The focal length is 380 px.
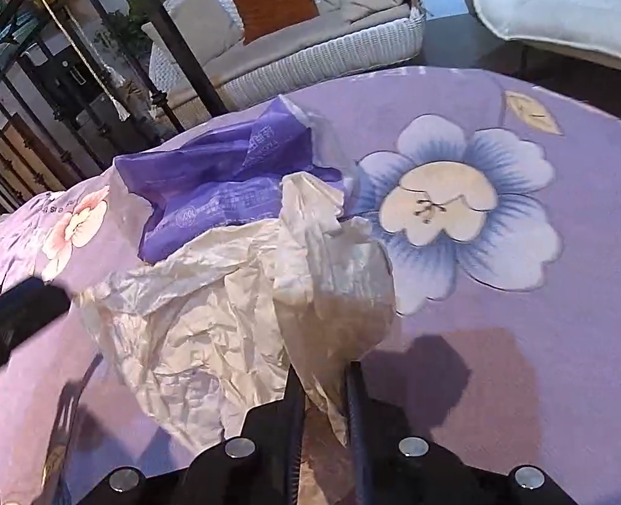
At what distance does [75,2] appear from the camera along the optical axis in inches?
60.17

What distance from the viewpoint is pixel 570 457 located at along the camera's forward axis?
98 mm

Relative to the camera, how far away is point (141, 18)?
75.08 inches

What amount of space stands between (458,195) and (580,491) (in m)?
0.160

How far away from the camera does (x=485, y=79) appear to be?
252 mm

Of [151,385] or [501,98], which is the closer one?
[151,385]

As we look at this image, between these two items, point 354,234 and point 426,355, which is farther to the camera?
point 426,355

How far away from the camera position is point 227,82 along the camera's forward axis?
48.87 inches

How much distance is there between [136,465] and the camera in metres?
0.177

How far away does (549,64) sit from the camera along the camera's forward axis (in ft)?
3.441

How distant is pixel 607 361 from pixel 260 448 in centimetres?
13.5

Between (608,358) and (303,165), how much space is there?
18.5 cm

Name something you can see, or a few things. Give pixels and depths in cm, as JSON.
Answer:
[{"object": "purple wrapper", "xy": [226, 180], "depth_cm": 22.6}, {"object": "crumpled white plastic bag", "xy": [226, 315], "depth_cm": 13.4}]

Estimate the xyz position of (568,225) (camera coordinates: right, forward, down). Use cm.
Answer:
(12.8, 15.8, -1.6)

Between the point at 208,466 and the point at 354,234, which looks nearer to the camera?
the point at 208,466

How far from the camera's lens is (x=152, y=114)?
4.630 ft

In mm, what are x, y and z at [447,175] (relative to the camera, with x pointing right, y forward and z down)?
(79, 209, -46)

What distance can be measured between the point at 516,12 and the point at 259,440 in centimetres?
115.1
